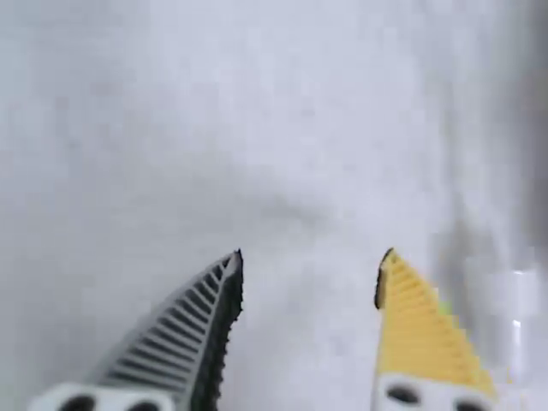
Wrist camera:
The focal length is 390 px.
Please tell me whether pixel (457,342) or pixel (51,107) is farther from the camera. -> Pixel (51,107).
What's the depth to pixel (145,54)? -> Roughly 16.0 centimetres.
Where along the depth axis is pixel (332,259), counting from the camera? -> Roughly 15.7 centimetres.
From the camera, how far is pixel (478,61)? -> Roughly 14.3 centimetres.
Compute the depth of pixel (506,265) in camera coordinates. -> Roughly 14.8 centimetres.
